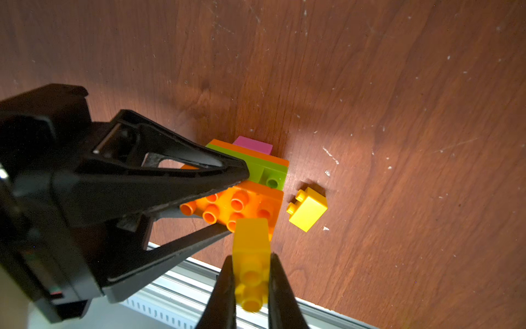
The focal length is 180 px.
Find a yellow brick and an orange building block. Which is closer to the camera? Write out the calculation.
Yellow brick: pixel (309, 208), depth ≈ 15.9 cm
Orange building block: pixel (249, 200), depth ≈ 11.5 cm
Comparison: 11.5 < 15.9
Answer: orange building block
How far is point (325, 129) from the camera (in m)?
0.147
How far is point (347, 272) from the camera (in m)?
0.193
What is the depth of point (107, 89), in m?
0.183
